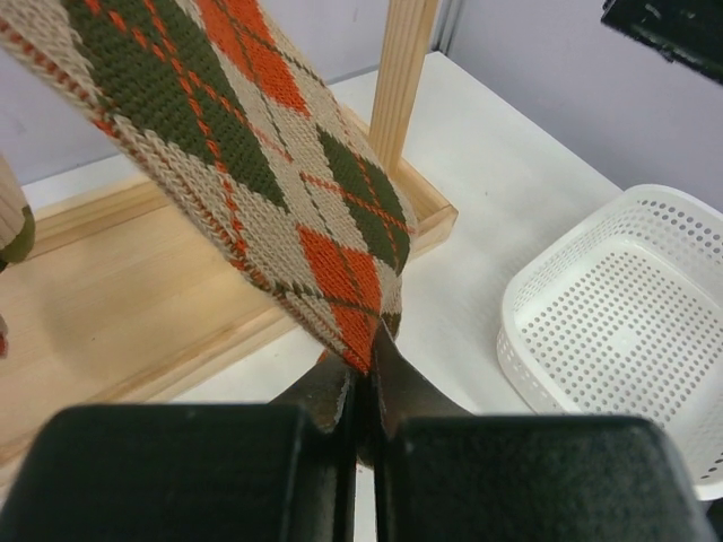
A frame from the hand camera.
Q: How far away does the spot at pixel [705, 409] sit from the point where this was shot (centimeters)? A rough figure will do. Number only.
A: 47
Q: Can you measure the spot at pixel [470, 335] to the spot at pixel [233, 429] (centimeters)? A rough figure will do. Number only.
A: 48
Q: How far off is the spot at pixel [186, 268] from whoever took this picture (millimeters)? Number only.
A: 486
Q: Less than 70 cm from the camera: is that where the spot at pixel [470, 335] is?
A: yes
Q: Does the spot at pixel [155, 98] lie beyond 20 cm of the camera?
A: no
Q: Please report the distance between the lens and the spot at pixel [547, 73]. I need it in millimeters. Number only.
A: 734
